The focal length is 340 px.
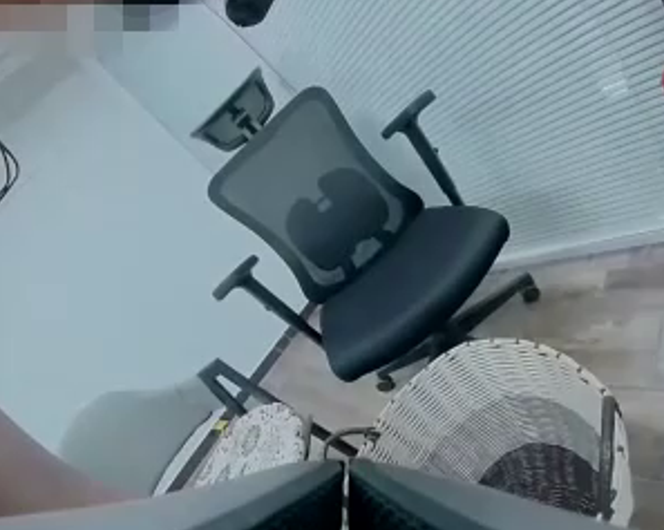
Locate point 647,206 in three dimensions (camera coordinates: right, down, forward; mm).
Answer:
(888, -187, 743)

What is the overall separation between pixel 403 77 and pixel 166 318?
6.509 ft

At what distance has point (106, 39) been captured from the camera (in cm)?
172.0

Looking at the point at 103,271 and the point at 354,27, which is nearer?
the point at 354,27

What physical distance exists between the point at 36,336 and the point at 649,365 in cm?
287.3

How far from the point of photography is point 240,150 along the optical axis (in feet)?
3.802

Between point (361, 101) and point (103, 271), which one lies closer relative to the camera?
point (361, 101)

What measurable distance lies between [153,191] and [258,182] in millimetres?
1468

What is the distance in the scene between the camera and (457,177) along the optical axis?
3.742ft

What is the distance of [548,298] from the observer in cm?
97.2

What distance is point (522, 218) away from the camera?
1080 millimetres

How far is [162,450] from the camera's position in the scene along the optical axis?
2.547 feet

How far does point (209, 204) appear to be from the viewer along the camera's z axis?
234.9cm

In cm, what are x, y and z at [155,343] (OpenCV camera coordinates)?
(-117.3, 49.9, 208.0)

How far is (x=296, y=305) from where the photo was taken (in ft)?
8.366

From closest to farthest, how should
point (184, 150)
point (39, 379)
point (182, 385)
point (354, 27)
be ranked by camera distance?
point (182, 385)
point (354, 27)
point (39, 379)
point (184, 150)

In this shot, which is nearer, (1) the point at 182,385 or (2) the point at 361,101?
(1) the point at 182,385

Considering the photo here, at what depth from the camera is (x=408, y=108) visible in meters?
0.688

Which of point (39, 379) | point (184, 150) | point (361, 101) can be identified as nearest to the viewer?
point (361, 101)

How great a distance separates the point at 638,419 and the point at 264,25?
1.605 meters

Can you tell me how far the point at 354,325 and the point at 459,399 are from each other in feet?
0.987

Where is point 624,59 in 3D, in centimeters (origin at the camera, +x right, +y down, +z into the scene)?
(64.7, -48.5, 55.8)

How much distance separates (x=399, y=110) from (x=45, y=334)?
7.698 ft
